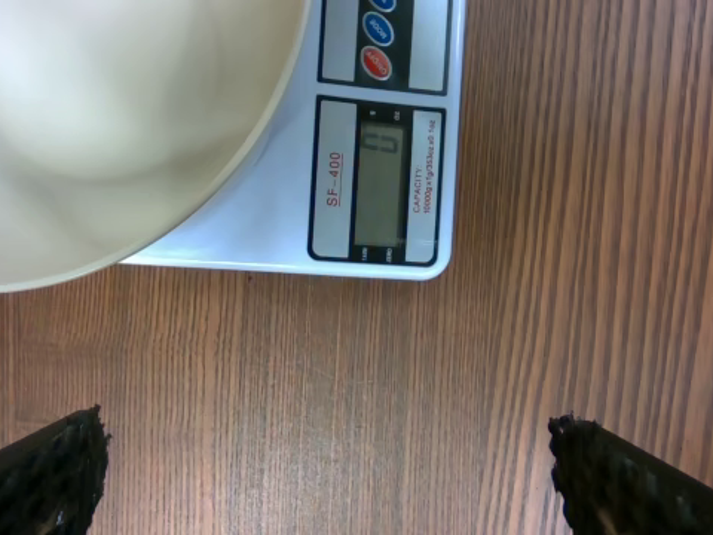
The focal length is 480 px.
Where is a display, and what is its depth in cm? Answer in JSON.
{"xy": [378, 232], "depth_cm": 20.3}
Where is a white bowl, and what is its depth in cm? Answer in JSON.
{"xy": [67, 113], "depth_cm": 17.9}
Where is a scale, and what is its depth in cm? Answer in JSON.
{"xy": [331, 207], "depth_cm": 20.1}
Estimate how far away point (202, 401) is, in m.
0.223
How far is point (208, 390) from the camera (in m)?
0.223
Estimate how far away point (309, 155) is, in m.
0.199
